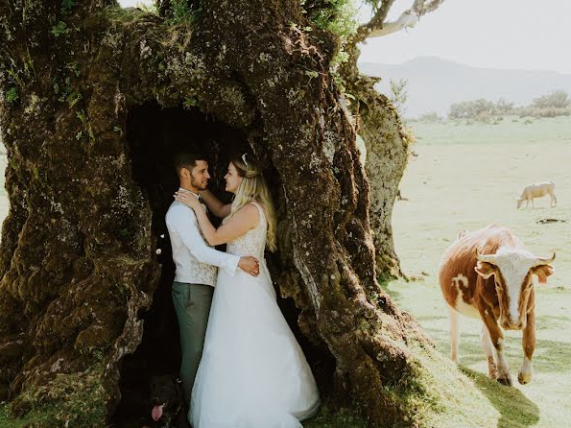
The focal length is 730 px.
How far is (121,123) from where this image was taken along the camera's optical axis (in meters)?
7.64

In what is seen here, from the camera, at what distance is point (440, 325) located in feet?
47.5

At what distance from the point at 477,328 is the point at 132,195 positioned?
29.7 feet

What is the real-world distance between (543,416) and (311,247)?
3484 mm

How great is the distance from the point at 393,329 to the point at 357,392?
0.85m

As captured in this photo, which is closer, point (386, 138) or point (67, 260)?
point (67, 260)

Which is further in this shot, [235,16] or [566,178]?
[566,178]

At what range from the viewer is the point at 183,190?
25.0 feet

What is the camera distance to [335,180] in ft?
25.1

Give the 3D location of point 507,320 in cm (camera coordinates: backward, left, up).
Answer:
(-834, -255, -122)

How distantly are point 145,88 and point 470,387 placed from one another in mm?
4889

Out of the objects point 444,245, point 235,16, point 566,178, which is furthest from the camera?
point 566,178

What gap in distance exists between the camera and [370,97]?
18.5 metres

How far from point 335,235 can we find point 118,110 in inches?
104

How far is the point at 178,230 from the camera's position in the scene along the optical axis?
7495 millimetres

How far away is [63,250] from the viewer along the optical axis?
8.05m

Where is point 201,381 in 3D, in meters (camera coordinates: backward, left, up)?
(-7.52, 0.88, -1.74)

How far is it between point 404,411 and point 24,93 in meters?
5.33

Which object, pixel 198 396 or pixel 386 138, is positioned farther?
pixel 386 138

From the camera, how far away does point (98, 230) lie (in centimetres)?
770

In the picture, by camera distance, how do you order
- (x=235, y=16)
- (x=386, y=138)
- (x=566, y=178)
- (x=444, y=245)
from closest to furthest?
1. (x=235, y=16)
2. (x=386, y=138)
3. (x=444, y=245)
4. (x=566, y=178)

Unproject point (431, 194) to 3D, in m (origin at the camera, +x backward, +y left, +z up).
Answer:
(-37.38, -7.50, 1.01)

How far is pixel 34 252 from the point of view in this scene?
8.13 m
